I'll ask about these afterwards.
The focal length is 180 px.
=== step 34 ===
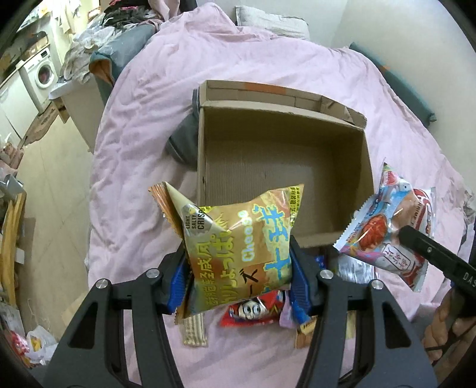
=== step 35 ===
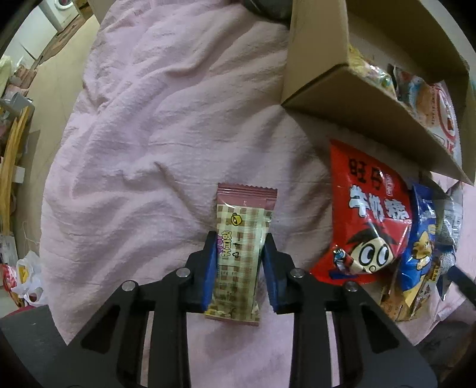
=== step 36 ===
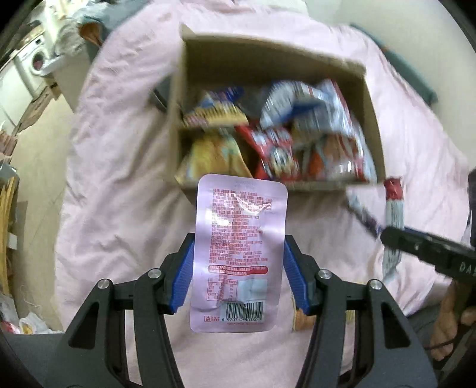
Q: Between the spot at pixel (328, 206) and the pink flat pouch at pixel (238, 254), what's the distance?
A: Close to 212 millimetres.
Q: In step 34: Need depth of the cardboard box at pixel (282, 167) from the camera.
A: 332 millimetres from the camera.
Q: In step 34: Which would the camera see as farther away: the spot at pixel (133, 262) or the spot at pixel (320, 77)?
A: The spot at pixel (320, 77), I'd say.
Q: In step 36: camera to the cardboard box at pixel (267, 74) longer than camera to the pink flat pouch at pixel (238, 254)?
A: yes
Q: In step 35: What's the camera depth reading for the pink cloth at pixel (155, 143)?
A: It's roughly 118 millimetres from the lens.
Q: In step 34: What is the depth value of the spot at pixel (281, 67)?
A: Roughly 609 millimetres.
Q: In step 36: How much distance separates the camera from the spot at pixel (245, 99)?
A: The depth is 265 millimetres.
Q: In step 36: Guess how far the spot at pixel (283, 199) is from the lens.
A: Roughly 119 millimetres from the viewpoint.
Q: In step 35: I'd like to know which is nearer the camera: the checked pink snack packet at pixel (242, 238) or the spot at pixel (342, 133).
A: It looks like the checked pink snack packet at pixel (242, 238) is nearer.
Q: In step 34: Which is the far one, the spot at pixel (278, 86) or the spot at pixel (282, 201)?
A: The spot at pixel (278, 86).
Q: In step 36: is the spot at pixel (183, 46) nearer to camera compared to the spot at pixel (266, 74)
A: yes
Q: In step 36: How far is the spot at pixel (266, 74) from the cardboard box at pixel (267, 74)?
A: About 2 millimetres apart.
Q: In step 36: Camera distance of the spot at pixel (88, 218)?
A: Depth: 189 millimetres.
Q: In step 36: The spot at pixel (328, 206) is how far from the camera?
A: Close to 265 millimetres.
